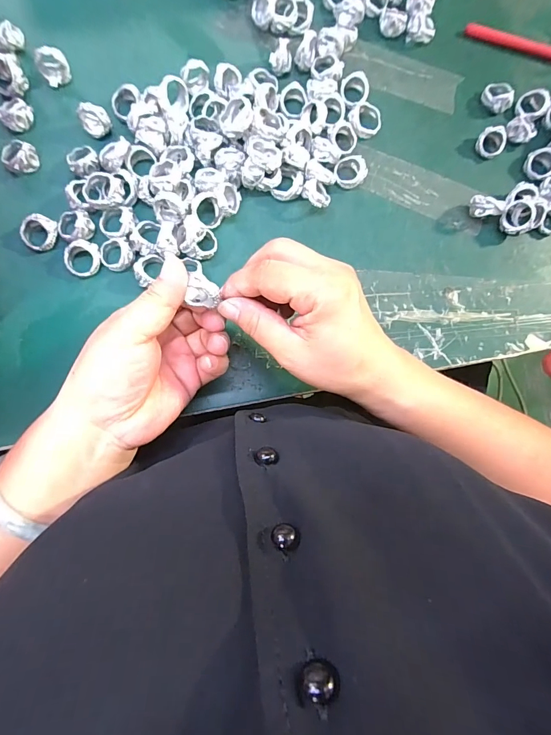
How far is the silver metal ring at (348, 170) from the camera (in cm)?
32.3
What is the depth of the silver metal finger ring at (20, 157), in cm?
29.8
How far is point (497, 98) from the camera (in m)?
0.34
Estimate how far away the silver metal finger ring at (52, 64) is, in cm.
30.7
